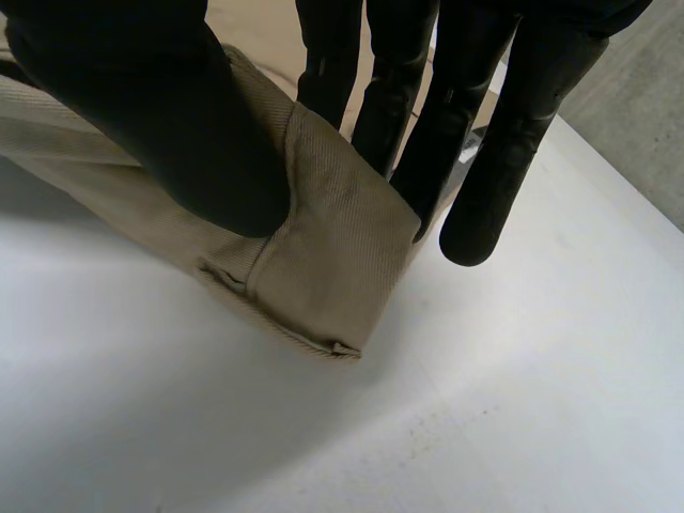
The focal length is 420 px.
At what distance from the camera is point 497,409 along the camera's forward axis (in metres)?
0.165

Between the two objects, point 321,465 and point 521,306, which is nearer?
point 321,465

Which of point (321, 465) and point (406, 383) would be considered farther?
point (406, 383)

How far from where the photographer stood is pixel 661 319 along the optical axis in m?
0.302

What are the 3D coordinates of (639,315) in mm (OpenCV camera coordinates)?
(208, 43, 288)

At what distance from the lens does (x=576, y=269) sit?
0.930 feet

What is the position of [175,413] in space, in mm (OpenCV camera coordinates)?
(-45, 44, 115)

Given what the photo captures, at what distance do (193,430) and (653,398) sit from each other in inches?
9.37

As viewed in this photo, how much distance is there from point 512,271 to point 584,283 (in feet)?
0.242

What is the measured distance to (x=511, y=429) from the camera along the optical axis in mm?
162

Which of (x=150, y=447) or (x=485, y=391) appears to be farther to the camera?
(x=485, y=391)

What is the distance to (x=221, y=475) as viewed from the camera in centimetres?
11.1

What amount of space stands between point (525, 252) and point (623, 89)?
45.2 cm

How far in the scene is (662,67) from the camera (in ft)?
1.717

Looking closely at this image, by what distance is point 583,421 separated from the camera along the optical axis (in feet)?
0.607

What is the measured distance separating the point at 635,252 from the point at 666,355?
0.136 metres

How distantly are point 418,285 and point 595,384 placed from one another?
0.346ft

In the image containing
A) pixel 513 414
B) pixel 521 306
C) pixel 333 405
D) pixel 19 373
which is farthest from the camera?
pixel 521 306

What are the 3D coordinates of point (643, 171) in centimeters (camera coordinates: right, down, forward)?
(40.4, -10.8, 55.0)

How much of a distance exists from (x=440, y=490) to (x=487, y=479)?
0.071 feet

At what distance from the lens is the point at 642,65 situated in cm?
53.8

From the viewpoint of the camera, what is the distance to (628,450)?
187mm

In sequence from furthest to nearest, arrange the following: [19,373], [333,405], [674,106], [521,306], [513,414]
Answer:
[674,106] > [521,306] > [513,414] > [333,405] > [19,373]
